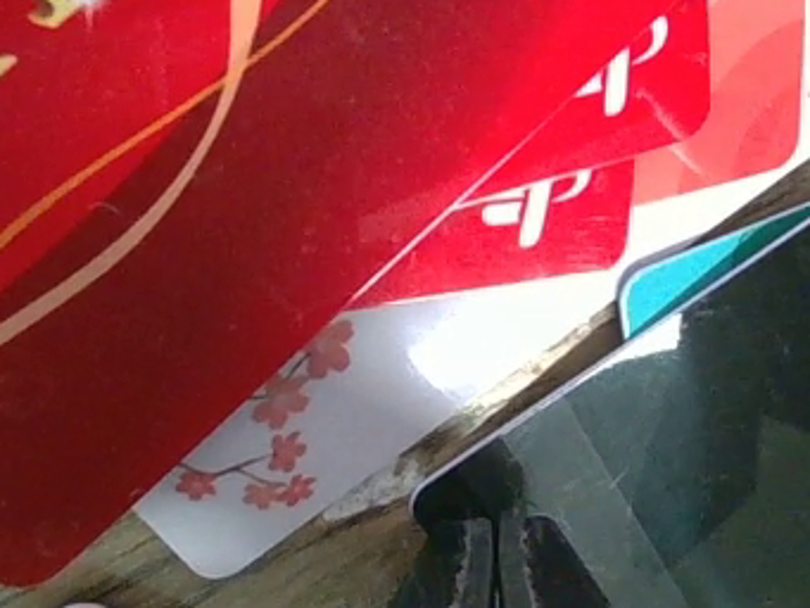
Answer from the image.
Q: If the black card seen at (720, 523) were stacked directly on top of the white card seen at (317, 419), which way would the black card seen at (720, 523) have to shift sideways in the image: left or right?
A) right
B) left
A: B
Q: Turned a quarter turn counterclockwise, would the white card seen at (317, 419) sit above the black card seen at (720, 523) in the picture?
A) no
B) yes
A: A
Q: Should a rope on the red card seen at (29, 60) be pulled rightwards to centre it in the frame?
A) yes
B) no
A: A
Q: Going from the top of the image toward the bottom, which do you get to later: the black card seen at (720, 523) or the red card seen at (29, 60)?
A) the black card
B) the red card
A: A
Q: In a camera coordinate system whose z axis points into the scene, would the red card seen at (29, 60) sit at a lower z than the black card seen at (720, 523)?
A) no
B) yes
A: B
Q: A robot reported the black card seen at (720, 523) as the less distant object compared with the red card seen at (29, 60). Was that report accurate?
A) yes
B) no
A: B
